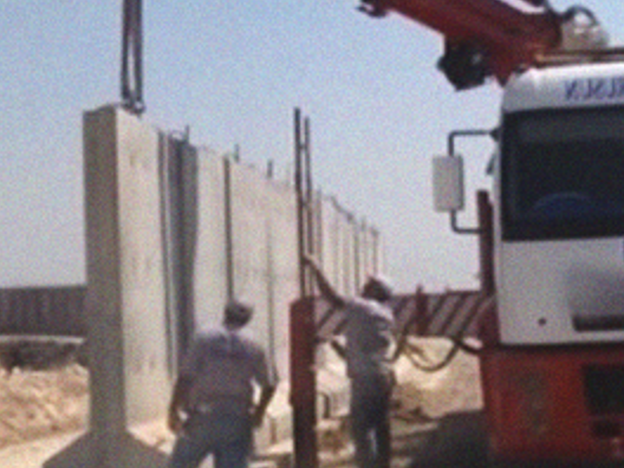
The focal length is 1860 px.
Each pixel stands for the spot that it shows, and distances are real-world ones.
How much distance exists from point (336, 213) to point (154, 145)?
60.7ft

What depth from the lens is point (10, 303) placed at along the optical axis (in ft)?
181

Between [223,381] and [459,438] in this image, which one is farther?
[459,438]

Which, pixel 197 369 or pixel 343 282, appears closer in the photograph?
pixel 197 369

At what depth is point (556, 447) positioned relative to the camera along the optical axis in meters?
12.4

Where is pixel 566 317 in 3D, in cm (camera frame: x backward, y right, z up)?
(-1247, 171, -56)

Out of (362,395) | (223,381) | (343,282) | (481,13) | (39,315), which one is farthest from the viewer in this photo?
(39,315)

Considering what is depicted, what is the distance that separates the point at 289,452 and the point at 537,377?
16.4ft

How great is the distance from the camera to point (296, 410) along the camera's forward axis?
1504cm

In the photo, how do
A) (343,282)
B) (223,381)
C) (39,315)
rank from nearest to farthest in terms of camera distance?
1. (223,381)
2. (343,282)
3. (39,315)

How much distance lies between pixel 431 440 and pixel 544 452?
278 inches

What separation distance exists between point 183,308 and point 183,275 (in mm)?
307

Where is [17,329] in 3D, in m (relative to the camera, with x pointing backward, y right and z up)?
(-52.67, -8.26, -2.69)

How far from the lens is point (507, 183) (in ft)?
42.1

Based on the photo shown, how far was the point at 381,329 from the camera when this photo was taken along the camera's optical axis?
14.5 meters

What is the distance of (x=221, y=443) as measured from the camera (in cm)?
1198

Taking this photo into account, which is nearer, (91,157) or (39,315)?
(91,157)

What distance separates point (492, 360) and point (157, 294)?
11.5 feet

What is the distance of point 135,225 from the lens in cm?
1446

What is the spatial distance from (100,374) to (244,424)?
2.09 m

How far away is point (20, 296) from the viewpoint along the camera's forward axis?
179 feet

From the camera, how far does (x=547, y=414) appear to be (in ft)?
40.7

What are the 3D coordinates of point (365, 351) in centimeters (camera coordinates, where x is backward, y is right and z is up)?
(-1449, 41, -91)
